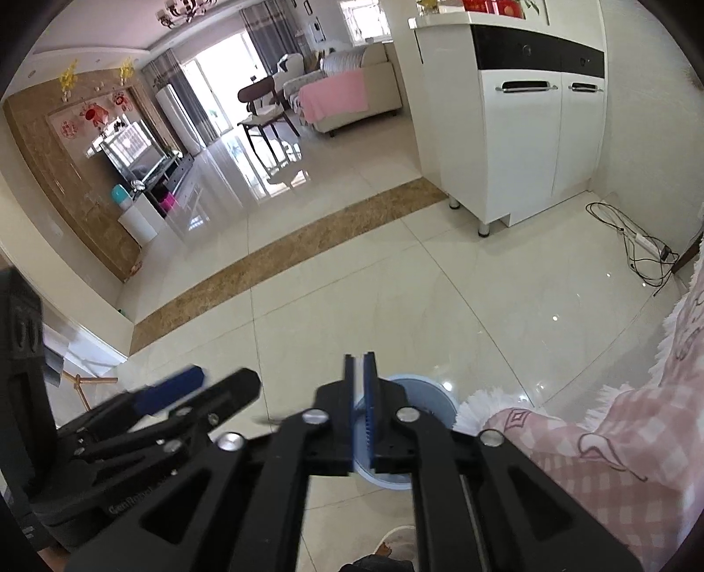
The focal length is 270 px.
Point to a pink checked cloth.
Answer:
(616,440)

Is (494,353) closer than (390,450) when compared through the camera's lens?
No

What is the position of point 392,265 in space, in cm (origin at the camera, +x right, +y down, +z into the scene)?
(15.0, -11.3, 106.1)

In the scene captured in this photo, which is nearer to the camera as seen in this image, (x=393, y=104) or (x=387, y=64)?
(x=387, y=64)

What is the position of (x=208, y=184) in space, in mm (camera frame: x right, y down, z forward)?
(-1601, -1210, 2497)

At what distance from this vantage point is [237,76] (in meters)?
3.471

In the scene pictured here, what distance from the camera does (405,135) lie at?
1816 mm

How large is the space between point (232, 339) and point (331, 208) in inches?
33.63

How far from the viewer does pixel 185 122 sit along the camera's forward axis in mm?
3454

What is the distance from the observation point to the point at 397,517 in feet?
1.791

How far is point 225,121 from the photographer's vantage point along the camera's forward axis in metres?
3.970

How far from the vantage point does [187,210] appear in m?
2.251

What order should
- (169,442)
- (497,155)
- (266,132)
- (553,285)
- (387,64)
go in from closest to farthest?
1. (169,442)
2. (497,155)
3. (553,285)
4. (387,64)
5. (266,132)

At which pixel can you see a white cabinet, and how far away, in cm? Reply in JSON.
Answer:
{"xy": [519, 132], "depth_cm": 66.5}

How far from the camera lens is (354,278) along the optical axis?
1078 millimetres

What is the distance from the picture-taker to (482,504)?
51mm

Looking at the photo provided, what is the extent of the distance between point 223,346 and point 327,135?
2.128 m

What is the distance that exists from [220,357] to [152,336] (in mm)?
677

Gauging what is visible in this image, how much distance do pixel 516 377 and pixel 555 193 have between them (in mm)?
898

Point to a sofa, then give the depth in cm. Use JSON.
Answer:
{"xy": [383, 89], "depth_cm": 188.3}
